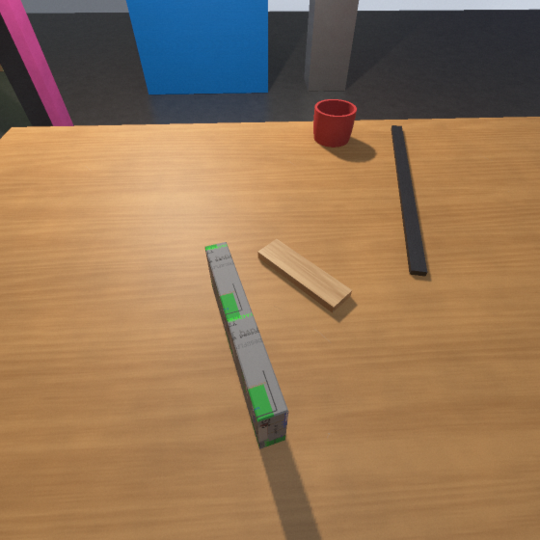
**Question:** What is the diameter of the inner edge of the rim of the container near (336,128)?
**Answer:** 0.049 metres

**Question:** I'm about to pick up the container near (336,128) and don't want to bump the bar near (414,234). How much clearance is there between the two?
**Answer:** 0.059 metres

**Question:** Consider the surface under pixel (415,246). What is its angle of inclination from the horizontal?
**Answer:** 0 deg

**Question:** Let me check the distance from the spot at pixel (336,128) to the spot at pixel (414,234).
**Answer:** 0.193 metres

